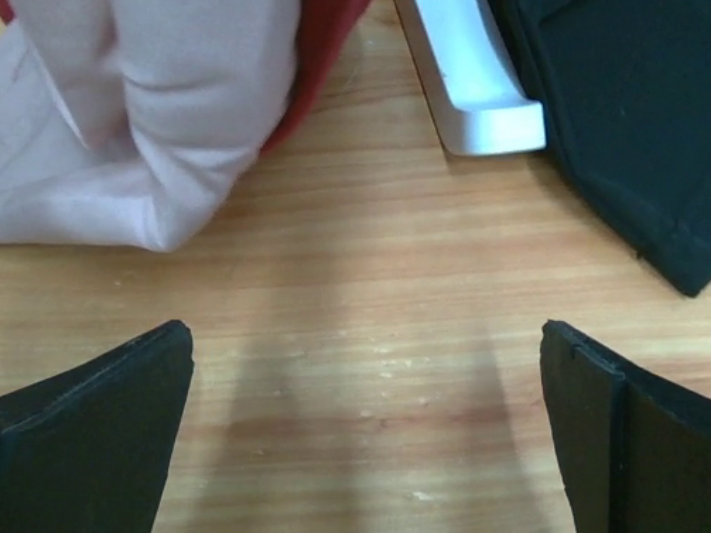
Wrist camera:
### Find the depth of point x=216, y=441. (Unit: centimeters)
17.5 cm

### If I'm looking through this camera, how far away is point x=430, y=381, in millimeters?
186 mm

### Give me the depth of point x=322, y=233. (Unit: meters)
0.206 m

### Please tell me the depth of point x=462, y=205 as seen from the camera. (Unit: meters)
0.214 m

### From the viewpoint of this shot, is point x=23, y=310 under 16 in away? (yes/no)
yes

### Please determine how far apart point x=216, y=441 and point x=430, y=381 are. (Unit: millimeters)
65 mm

